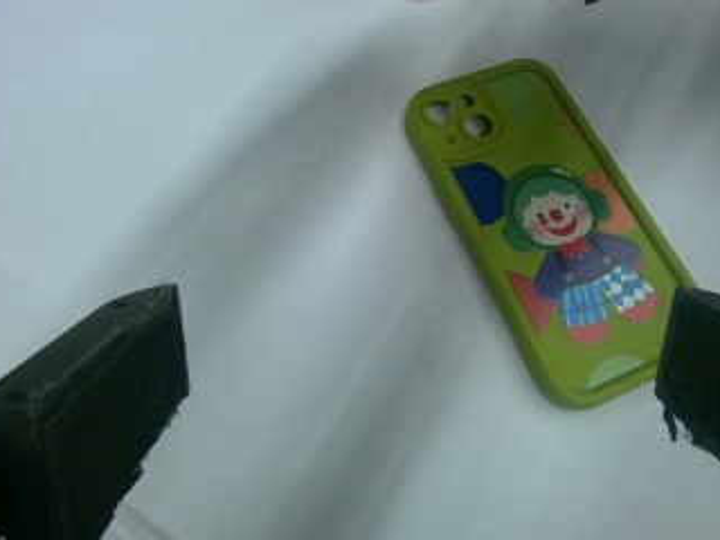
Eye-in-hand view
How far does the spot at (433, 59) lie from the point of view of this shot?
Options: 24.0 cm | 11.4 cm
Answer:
24.0 cm
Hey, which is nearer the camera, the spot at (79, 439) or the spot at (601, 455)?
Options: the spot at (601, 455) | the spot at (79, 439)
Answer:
the spot at (79, 439)
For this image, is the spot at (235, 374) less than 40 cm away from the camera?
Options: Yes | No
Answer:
Yes
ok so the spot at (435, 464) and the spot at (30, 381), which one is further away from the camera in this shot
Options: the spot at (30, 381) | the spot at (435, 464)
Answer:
the spot at (435, 464)
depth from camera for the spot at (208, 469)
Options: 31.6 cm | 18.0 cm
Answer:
18.0 cm
